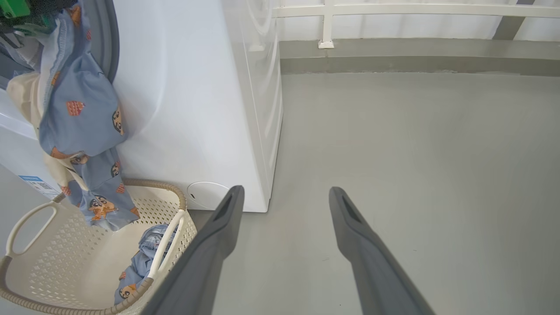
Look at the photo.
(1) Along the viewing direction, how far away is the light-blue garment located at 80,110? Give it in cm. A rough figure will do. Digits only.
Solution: 26
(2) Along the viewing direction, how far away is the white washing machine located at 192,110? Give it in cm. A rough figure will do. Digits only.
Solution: 29
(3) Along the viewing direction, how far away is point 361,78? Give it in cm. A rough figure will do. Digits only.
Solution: 88
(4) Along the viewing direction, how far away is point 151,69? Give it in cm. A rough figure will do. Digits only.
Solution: 27
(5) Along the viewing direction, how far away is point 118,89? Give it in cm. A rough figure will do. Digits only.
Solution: 30
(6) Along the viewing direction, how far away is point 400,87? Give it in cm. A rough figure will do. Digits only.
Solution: 81
